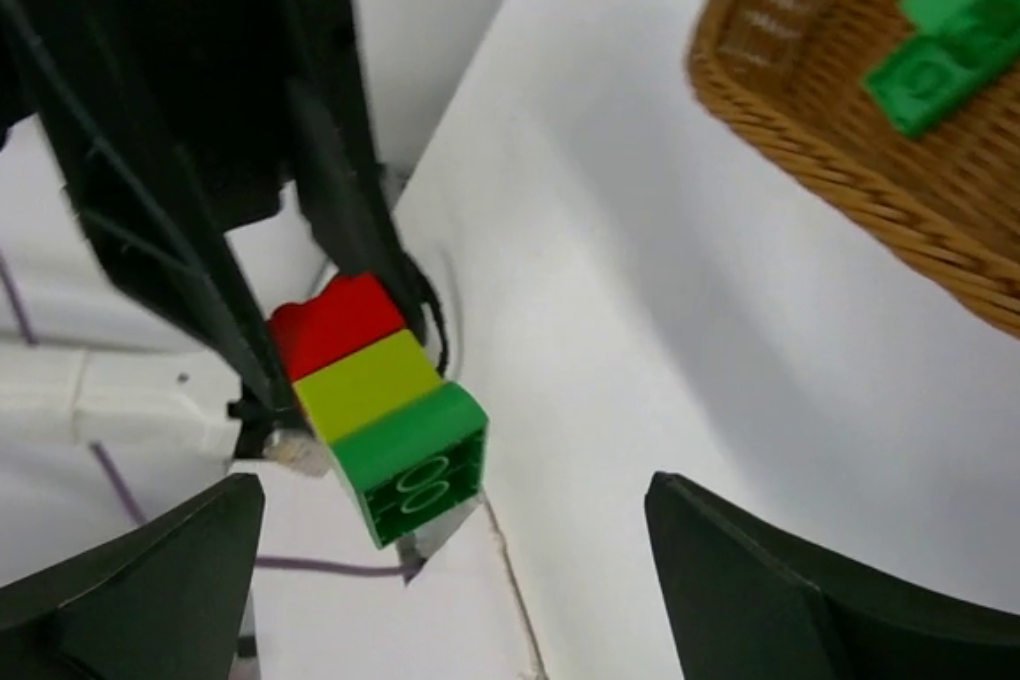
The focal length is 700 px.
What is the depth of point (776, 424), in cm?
32.0
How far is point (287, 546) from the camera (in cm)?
83.5
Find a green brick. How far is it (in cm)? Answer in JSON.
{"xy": [411, 464], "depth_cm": 14.8}
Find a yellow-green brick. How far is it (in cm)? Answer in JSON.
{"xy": [344, 397], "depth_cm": 16.6}
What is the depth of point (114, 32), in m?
0.154
